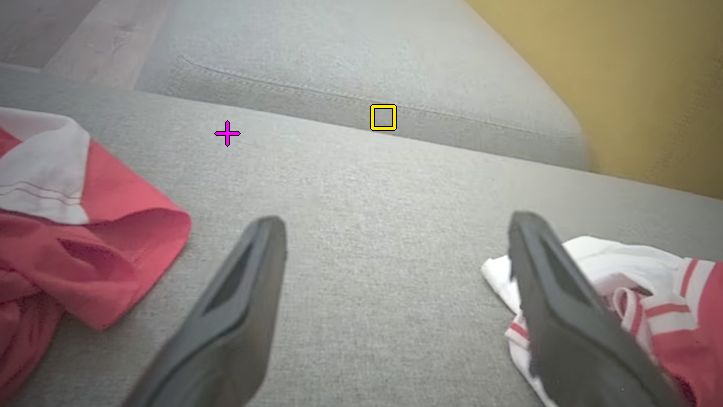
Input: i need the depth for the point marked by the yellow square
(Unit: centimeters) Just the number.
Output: 63.9
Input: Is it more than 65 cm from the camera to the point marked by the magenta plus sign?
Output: no
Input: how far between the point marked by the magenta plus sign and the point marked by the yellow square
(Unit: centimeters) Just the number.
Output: 26.6
